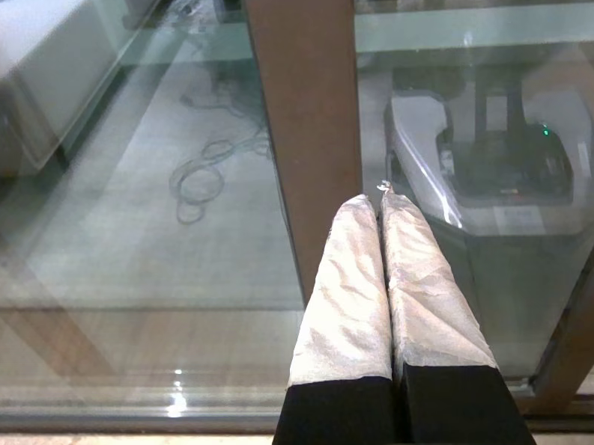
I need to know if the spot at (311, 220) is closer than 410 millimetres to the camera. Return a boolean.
False
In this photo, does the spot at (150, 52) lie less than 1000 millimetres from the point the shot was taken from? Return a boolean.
True
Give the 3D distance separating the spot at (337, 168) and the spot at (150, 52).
Around 215 millimetres.
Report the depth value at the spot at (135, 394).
Around 1118 millimetres.
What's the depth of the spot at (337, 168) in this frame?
Around 503 millimetres.
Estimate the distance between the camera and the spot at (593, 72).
Around 465 millimetres.
